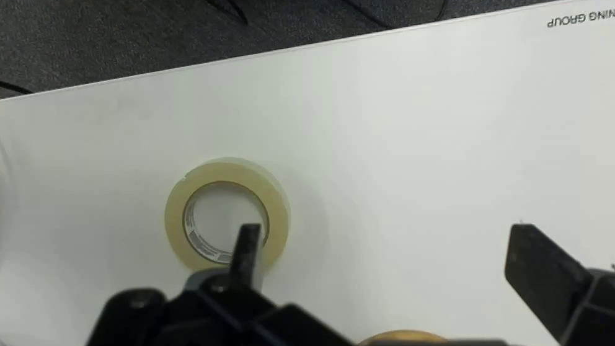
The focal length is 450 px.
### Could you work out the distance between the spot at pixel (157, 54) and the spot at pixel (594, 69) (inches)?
Approximately 39.7 in.

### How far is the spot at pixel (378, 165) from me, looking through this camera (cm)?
Somewhere near 41.8 cm.

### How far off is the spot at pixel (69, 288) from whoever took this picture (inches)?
Around 18.5 in.

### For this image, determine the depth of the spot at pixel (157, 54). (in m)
Its depth is about 1.153 m.

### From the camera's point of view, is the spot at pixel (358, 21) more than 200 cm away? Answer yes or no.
no

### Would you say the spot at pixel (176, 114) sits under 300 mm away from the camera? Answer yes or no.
no

